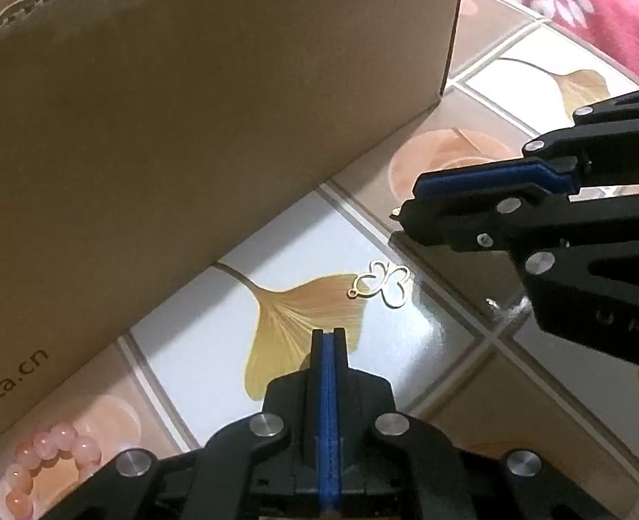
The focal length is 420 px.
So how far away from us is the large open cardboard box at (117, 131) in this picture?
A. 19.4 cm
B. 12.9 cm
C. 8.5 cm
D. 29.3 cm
C.
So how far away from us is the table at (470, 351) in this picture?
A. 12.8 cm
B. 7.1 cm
A.
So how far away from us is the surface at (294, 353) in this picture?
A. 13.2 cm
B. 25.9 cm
A.
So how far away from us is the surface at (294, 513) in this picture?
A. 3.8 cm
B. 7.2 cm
B.
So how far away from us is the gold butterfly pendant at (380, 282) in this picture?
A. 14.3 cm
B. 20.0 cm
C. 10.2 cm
A.
